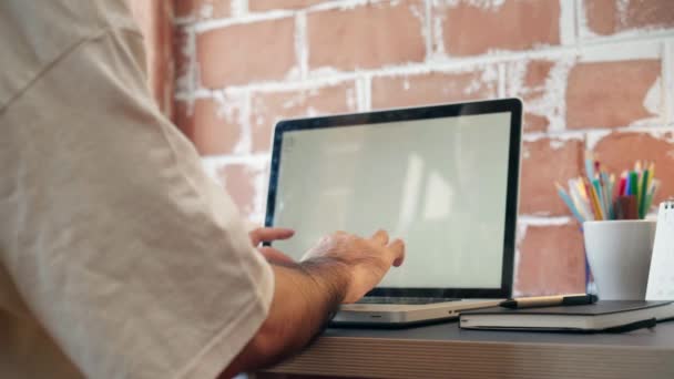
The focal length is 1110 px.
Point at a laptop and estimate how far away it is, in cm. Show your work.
Position in the image: (407, 201)
Edge pixels: (272, 163), (513, 232)
Span in the image = sqrt((513 - 272)^2 + (232 - 163)^2) = 251 px
Physical span: about 35.4 cm
Depth = focal length * physical span / span in the image = 1110 * 35.4 / 251 = 156.5 cm
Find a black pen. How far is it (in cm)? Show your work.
Position in the image: (549, 300)
Edge pixels: (499, 304), (595, 298)
Span in the image = sqrt((595 - 499)^2 + (304 - 298)^2) = 96 px
Physical span: about 11.5 cm
Depth = focal length * physical span / span in the image = 1110 * 11.5 / 96 = 133.0 cm
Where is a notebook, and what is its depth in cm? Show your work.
Position in the image: (663, 256)
Edge pixels: (659, 299), (667, 201)
Span in the image = sqrt((667 - 659)^2 + (299 - 201)^2) = 98 px
Physical span: about 12.7 cm
Depth = focal length * physical span / span in the image = 1110 * 12.7 / 98 = 143.8 cm
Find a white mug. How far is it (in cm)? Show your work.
Position in the image: (620, 257)
Edge pixels: (618, 219), (623, 299)
Span in the image = sqrt((623 - 618)^2 + (299 - 219)^2) = 80 px
Physical span: about 10.5 cm
Depth = focal length * physical span / span in the image = 1110 * 10.5 / 80 = 145.7 cm
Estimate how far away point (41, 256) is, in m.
0.979
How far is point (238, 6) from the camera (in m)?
1.945
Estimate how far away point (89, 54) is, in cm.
99.4
